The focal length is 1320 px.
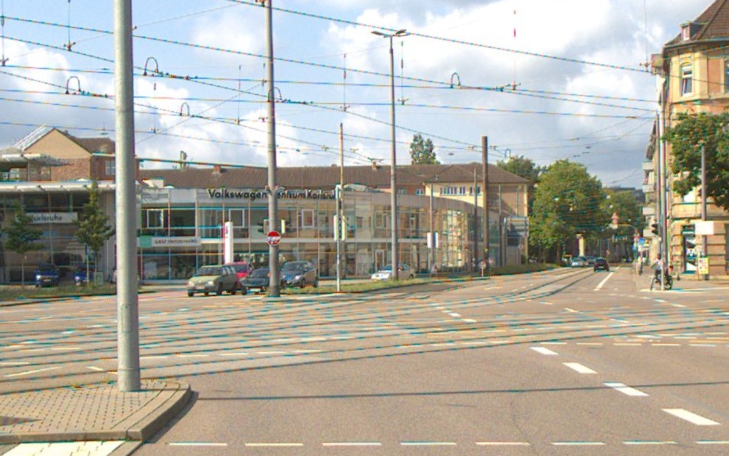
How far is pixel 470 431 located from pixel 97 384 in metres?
5.20

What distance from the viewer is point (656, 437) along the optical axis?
12557mm

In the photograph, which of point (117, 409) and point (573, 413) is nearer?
point (117, 409)

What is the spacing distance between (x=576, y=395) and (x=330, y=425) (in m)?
4.54

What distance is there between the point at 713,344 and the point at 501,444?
14089 millimetres

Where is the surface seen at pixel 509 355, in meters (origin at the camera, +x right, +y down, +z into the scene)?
(2.38, 2.01, 21.78)

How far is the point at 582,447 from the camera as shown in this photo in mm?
11678

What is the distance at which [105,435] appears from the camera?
38.6 ft

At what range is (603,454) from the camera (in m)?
11.4

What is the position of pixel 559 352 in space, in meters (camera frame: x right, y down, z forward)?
(3.30, 2.01, 22.51)

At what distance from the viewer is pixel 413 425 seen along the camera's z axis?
13.2 meters

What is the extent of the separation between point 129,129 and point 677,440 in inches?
275

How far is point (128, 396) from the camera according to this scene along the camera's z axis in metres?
14.4

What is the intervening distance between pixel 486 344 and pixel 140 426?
44.3ft

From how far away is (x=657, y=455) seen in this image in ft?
37.2

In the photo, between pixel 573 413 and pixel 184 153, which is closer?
pixel 573 413

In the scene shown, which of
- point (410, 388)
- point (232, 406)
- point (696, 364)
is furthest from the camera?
point (696, 364)

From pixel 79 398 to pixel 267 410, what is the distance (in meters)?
2.04

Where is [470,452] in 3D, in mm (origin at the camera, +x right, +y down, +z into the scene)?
(906, 1828, 11314)

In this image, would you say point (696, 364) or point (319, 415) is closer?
point (319, 415)

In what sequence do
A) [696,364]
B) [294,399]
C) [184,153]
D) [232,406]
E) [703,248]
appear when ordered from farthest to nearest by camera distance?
[703,248] → [184,153] → [696,364] → [294,399] → [232,406]

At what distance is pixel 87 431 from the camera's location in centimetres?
1167

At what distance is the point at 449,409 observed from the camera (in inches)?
579
